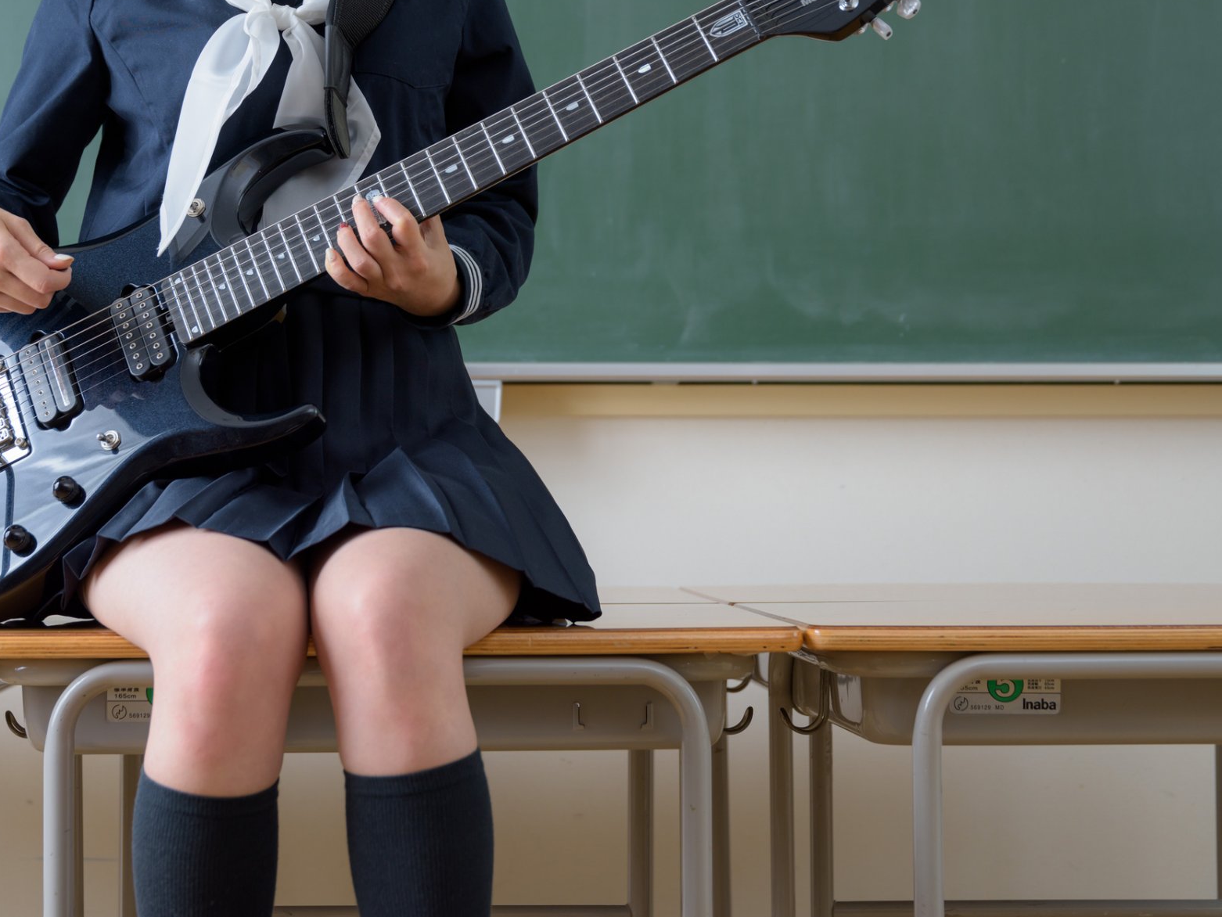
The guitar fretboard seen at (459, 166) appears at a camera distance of 1.2 metres.
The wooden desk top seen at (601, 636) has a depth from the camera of 1.2 metres.
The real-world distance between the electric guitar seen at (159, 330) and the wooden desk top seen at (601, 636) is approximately 0.4 metres.
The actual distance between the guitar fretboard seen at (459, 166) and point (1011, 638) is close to 0.6 metres.
